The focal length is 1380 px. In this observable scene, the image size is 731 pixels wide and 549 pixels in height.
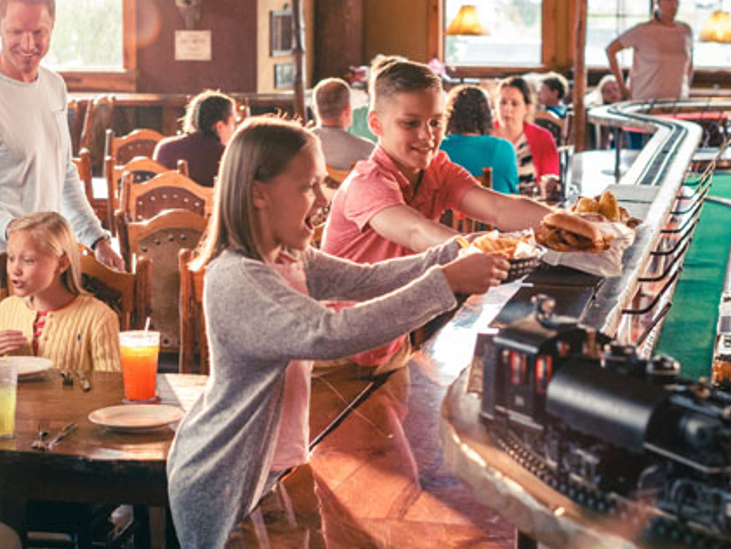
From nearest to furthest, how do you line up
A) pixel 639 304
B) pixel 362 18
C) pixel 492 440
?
pixel 492 440 → pixel 639 304 → pixel 362 18

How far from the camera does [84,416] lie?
2.97m

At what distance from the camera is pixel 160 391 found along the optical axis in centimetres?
316

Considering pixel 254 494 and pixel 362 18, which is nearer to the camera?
pixel 254 494

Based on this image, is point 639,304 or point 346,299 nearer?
point 346,299

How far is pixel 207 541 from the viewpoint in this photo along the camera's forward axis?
2.30 m

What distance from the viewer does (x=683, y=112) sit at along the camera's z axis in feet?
33.3

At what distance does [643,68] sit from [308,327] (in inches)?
405

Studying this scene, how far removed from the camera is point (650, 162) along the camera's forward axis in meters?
5.29

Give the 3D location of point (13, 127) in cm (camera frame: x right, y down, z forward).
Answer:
(-106, -44, 413)

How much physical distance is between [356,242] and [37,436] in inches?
32.8

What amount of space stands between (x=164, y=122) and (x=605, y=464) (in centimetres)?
1156

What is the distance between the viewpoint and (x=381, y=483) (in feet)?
7.61

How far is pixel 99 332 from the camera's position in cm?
358

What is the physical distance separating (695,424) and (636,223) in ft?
6.95

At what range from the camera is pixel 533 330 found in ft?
5.37

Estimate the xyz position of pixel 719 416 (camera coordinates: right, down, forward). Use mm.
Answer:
(350, 140, 1365)

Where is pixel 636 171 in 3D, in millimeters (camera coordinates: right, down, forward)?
(1000, -381, 5075)

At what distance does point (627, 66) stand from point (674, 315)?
28.6 feet

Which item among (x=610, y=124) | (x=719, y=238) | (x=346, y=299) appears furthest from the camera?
(x=719, y=238)

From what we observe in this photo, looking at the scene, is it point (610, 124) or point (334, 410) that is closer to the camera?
point (334, 410)

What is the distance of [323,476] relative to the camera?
7.79ft

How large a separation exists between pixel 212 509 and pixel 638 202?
6.93 ft
